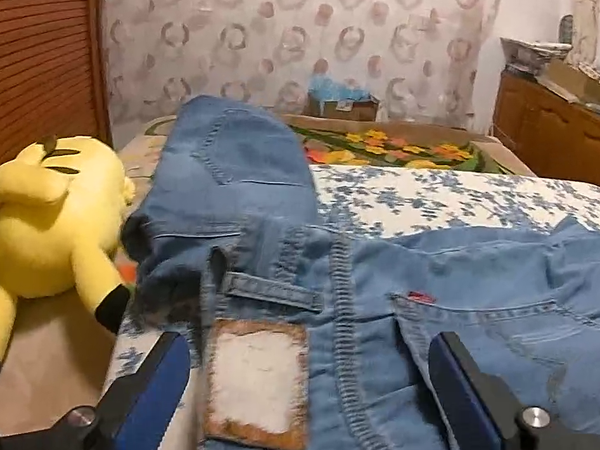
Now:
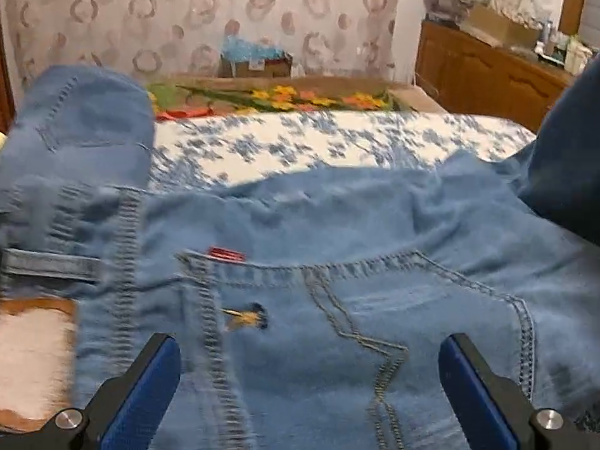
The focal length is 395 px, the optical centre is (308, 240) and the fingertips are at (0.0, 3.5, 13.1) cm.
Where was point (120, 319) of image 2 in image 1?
[342, 344]
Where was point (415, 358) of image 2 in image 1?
[571, 369]
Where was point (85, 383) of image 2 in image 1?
[318, 399]
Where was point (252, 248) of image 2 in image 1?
[433, 292]
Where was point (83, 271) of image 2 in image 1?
[308, 301]
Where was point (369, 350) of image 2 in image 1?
[540, 364]
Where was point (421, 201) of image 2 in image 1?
[553, 263]
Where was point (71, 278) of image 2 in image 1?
[298, 306]
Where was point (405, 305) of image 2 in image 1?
[555, 338]
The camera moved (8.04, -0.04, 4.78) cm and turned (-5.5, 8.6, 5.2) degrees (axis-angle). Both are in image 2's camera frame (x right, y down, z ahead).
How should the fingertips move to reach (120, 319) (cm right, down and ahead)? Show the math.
In image 1: (342, 344)
Lens distortion: too large to triangulate
Estimated depth ~ 16.7 cm
Right of the camera ~ -8.8 cm
Down from the camera ~ 3.7 cm
From the fingertips = (right, down, depth) - fingertips = (-8.8, 3.7, 16.7) - (0.0, 3.5, 13.1) = (-8.8, 0.2, 3.6) cm
Would the fingertips close on that exact spot? no
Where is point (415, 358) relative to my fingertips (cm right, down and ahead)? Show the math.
In image 1: (571, 369)
Lens distortion: too large to triangulate
Estimated depth ~ 17.4 cm
Right of the camera ~ 5.0 cm
Down from the camera ~ 5.5 cm
From the fingertips = (right, down, depth) - fingertips = (5.0, 5.5, 17.4) - (0.0, 3.5, 13.1) = (5.0, 2.0, 4.3) cm
Would the fingertips close on that exact spot? no
